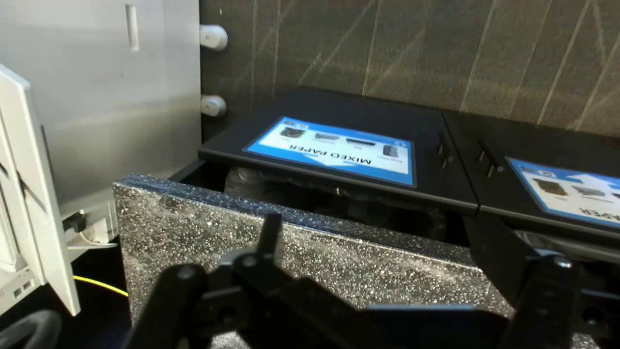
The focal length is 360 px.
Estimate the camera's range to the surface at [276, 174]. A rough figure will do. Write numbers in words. Fifty-eight centimetres.
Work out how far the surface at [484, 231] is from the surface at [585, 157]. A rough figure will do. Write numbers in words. Eighty-three centimetres.
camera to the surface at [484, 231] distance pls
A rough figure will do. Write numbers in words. Fifteen centimetres.
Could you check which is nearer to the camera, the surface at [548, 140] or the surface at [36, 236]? The surface at [36, 236].
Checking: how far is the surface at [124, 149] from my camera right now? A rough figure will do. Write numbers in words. Ninety-two centimetres.
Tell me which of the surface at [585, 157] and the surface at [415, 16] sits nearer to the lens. The surface at [585, 157].
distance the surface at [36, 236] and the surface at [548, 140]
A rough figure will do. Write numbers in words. One hundred five centimetres.
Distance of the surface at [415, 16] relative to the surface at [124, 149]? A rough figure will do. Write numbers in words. Eighty-eight centimetres.
